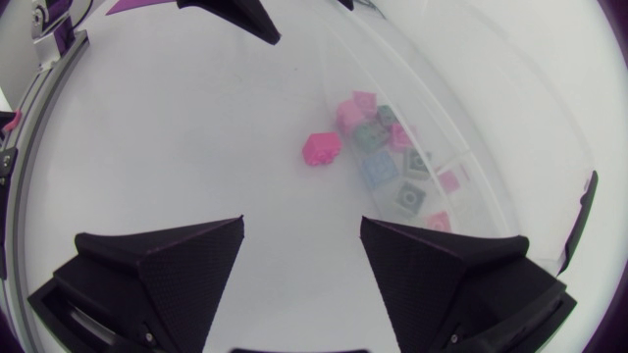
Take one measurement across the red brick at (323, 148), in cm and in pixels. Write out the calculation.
True span: about 4.1 cm
Edge pixels: (301, 151), (340, 147)
Span in pixels = sqrt((340 - 301)^2 + (151 - 147)^2) = 39 px
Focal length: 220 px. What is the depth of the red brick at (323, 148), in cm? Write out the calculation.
Depth = focal length * true span / span in pixels = 220 * 4.1 / 39 = 23.1 cm
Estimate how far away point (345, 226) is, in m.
0.22
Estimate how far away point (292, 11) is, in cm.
45.1
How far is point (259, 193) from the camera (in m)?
0.21
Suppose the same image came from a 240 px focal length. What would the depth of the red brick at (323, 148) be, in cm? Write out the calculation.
Depth = focal length * true span / span in pixels = 240 * 4.1 / 39 = 25.2 cm
